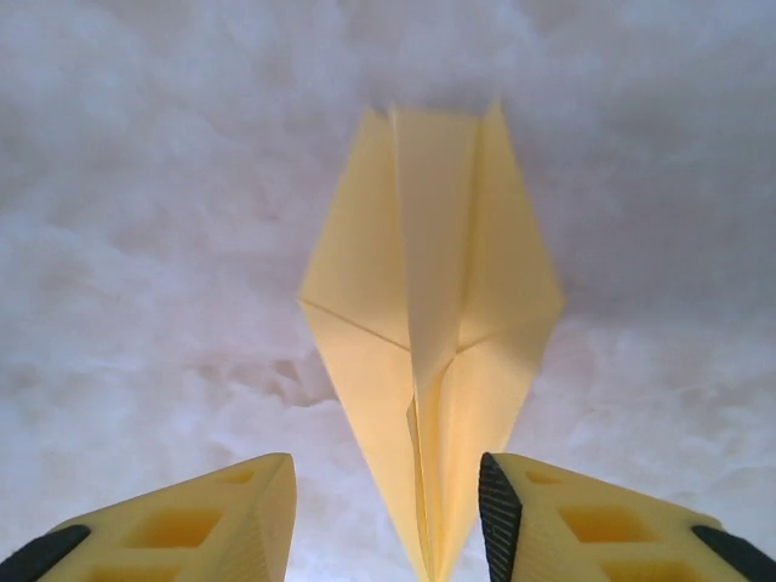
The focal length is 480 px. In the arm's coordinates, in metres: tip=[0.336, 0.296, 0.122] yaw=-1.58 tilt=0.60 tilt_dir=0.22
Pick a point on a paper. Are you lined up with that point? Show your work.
Paper: at (432, 300)
Where the gripper would land if lowered straight down: (429, 414)
Error right in the picture: about 0.003 m
Error up in the picture: about 0.048 m
Picture right, in the arm's axes = (cos(yaw), sin(yaw)) = (cos(-1.58), sin(-1.58)) = (-0.009, -1.000)
Picture up, in the arm's axes = (-sin(yaw), cos(yaw)) = (1.000, -0.009)
Move = error right * picture right + error up * picture up = 0.003 * (-0.009, -1.000) + 0.048 * (1.000, -0.009) = (0.048, -0.003) m
Goal = tip + move = (0.336, 0.296) + (0.048, -0.003) = (0.384, 0.293) m
Distance to move = sqrt(0.048^2 + (-0.003)^2) = 0.048 m
Lined up (within 0.02 m)? 0.048 >= 0.02, so no
